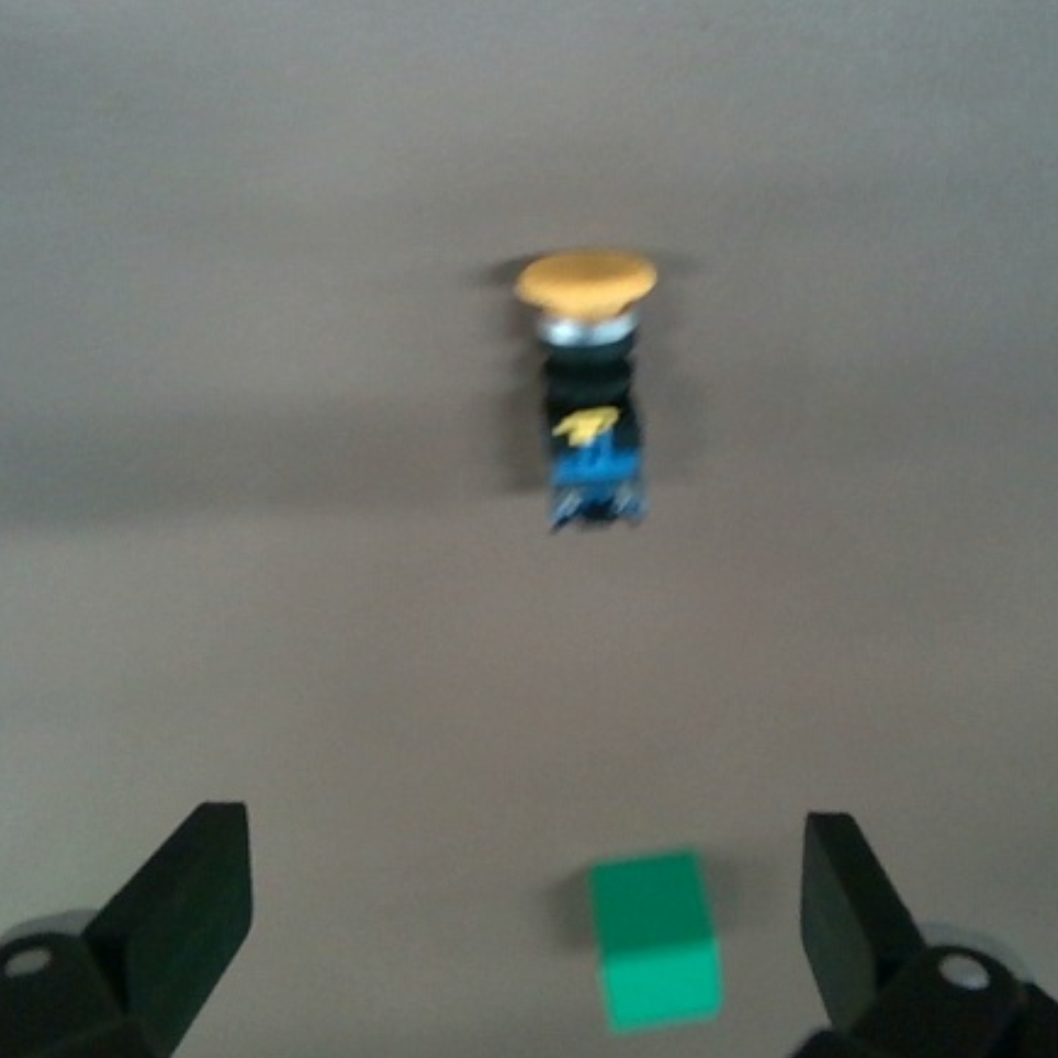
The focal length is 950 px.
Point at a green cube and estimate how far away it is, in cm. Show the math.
Pixel: (653, 903)
Edge pixels: (643, 859), (668, 1025)
Span in pixels = √((668 − 643)² + (1025 − 859)²) = 168 px
Real span ≈ 6.9 cm
Depth = focal length × real span / span in pixels = 950 × 6.9 / 168 = 39.0 cm
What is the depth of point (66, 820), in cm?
38.1
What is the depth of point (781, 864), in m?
0.436
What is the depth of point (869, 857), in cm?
13.4
